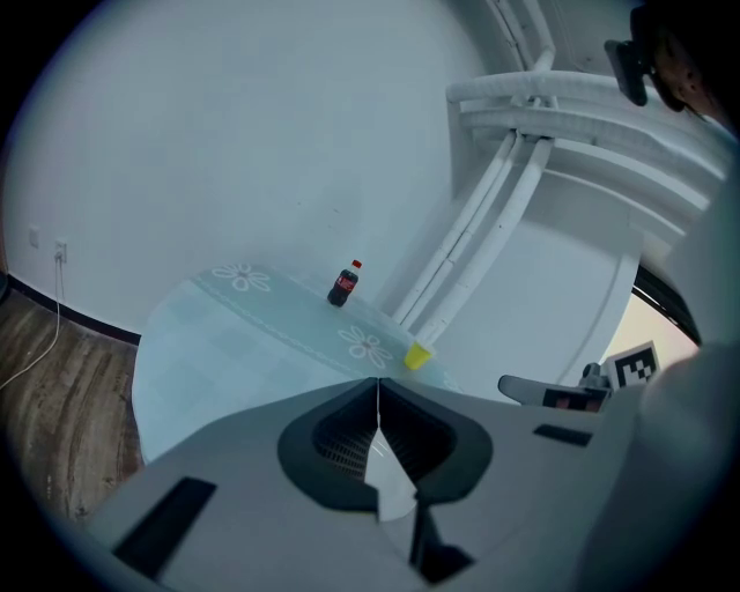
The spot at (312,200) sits 66.2 cm from the camera.
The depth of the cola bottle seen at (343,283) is 53.6 cm.
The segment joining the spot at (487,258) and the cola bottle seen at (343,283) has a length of 58.0 cm.
